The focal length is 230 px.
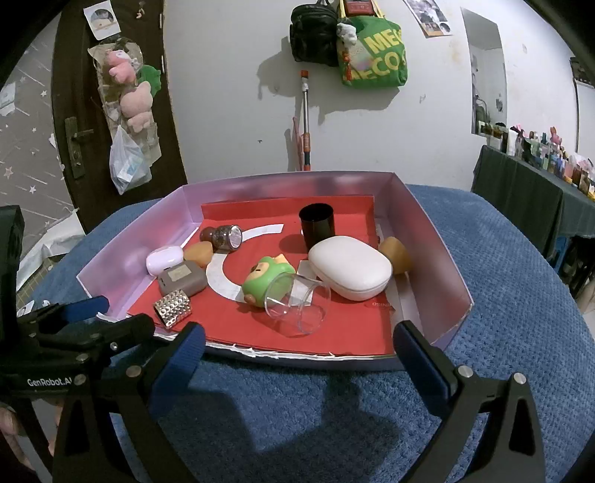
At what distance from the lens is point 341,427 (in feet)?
0.353

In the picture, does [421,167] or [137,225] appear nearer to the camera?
[137,225]

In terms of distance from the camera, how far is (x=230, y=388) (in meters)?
0.135

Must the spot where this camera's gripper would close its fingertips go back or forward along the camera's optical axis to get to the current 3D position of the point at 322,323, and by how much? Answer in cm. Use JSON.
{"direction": "forward", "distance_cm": 4.3}

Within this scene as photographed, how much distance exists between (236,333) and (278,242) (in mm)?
134

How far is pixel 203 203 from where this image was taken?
32.6cm

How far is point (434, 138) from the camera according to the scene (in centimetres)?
95.8

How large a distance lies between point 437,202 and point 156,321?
44.0 centimetres

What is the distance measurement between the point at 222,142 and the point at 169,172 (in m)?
0.361

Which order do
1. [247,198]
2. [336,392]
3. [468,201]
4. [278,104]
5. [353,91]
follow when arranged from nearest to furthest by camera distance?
1. [336,392]
2. [247,198]
3. [468,201]
4. [353,91]
5. [278,104]

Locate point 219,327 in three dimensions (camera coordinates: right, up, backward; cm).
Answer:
(-6.6, -5.8, -17.8)

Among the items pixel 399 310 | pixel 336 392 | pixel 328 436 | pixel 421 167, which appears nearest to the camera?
pixel 328 436

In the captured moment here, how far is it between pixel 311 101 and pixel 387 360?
1197mm

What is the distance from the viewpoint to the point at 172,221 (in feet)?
0.988

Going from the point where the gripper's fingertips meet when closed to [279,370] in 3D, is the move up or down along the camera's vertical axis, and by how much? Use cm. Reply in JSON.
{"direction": "down", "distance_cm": 4.2}

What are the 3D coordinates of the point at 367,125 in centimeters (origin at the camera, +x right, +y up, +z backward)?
(35.8, 68.4, -99.5)

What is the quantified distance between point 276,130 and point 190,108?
0.551 metres

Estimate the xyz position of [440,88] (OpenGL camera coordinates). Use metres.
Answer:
(0.750, 0.894, -0.776)

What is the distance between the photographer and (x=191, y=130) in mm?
1097

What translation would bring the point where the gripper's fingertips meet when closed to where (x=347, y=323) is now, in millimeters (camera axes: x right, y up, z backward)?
(37, -14, -39)

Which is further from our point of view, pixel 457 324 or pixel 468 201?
pixel 468 201

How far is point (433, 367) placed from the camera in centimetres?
6.7

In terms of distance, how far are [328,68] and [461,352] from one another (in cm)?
123.0

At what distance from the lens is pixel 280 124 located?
41.42 inches

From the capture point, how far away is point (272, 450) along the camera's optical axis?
98 mm

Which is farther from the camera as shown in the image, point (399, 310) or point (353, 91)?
point (353, 91)

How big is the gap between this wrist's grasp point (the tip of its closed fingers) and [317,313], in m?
0.054
